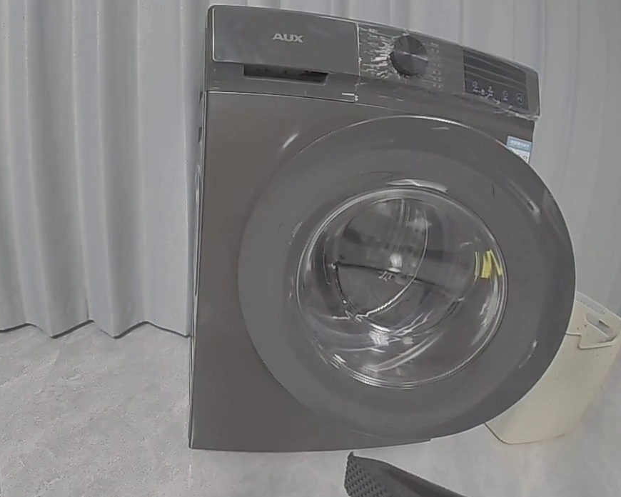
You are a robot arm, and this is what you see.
For the spot at pixel (281,163) versus the spot at pixel (152,325), the deeper object is the spot at pixel (152,325).
In the comparison between the spot at pixel (384,153) and the spot at pixel (160,269), the closer to the camera is the spot at pixel (384,153).
The spot at pixel (1,55) appears at a camera distance of 28.5 inches.
The camera's distance to the spot at pixel (293,490) comes out to 27.6 inches.
The spot at pixel (427,216) is at a depth of 27.2 inches.
